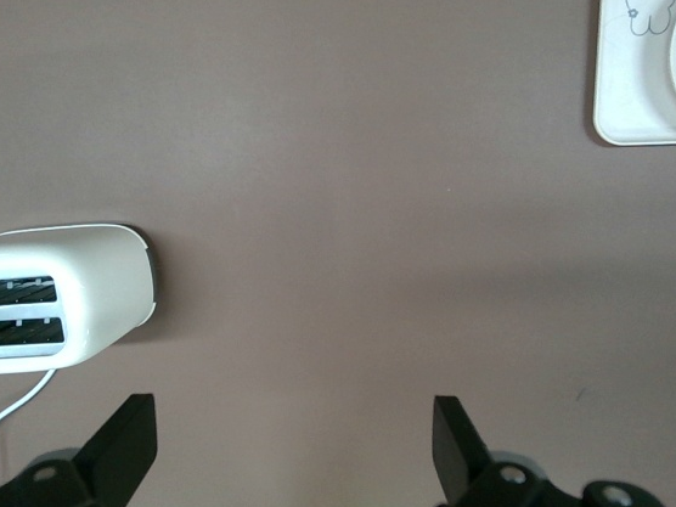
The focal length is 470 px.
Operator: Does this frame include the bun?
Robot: nope
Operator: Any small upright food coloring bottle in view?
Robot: nope
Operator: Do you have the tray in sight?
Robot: yep
